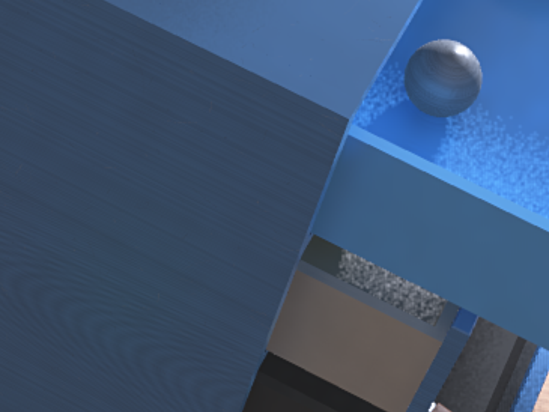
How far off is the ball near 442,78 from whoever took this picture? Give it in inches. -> Approx. 39.5 inches.
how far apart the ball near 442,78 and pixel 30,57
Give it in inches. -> Approx. 9.9 inches.
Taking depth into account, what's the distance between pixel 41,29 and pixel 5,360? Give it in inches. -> Approx. 13.3 inches.
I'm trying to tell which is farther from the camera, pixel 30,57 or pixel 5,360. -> Pixel 5,360.
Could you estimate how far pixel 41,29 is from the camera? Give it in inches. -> Approx. 35.5 inches.
